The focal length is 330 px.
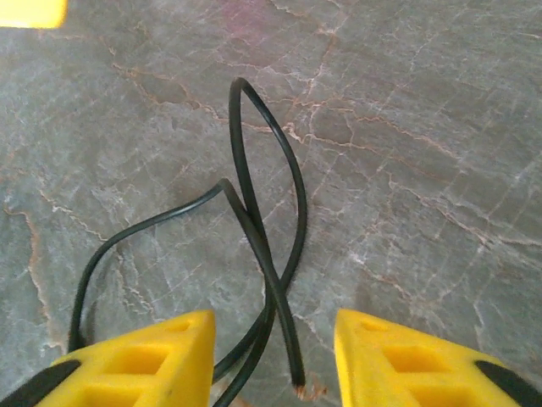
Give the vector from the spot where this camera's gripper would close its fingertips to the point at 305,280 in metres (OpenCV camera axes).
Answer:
(0.010, -0.009, 0.016)

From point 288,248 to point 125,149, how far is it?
0.11 meters

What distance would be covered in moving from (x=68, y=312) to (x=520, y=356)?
0.15m

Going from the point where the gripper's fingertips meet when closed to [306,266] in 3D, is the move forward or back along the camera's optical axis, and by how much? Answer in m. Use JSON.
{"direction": "forward", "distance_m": 0.018}

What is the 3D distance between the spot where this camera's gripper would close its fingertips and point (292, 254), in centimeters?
2.6

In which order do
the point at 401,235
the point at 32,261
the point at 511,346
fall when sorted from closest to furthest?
1. the point at 511,346
2. the point at 401,235
3. the point at 32,261

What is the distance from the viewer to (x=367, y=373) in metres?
0.06

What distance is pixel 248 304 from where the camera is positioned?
111 millimetres

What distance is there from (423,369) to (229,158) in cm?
10.6

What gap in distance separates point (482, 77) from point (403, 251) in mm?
81

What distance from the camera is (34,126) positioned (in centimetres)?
21.1

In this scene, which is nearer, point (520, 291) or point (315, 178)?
point (520, 291)

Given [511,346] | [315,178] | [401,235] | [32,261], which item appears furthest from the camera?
[32,261]

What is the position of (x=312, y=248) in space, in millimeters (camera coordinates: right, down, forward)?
(13, 16, 114)

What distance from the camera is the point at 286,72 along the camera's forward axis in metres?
0.17

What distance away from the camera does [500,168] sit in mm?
109

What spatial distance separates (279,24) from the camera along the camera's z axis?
0.621 ft

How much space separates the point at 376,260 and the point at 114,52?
0.747ft

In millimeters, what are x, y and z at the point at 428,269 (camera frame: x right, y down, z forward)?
(47, 21, 100)

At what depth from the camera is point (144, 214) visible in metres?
0.14

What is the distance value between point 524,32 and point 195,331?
16.8 cm

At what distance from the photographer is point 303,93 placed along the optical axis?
154 mm

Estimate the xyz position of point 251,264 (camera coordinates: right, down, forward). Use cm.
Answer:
(-0.8, 2.3, 11.8)

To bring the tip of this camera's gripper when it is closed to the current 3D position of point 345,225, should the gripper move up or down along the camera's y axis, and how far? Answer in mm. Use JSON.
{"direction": "up", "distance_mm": 26}

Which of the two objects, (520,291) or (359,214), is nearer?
(520,291)

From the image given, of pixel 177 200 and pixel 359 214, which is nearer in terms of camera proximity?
pixel 359 214

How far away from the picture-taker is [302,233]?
116 millimetres
